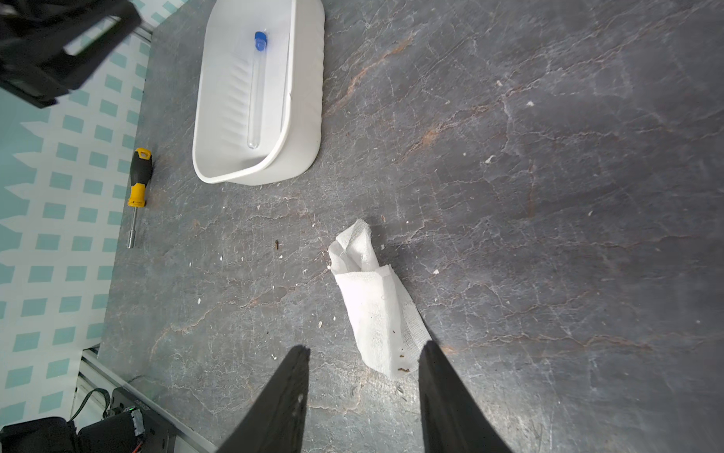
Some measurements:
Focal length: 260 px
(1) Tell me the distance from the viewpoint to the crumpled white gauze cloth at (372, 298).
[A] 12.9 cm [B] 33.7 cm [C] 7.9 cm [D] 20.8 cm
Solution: D
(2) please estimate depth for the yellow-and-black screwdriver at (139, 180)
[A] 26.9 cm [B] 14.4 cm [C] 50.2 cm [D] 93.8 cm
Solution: C
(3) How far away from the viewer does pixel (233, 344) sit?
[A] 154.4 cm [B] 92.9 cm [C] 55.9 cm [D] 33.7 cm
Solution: D
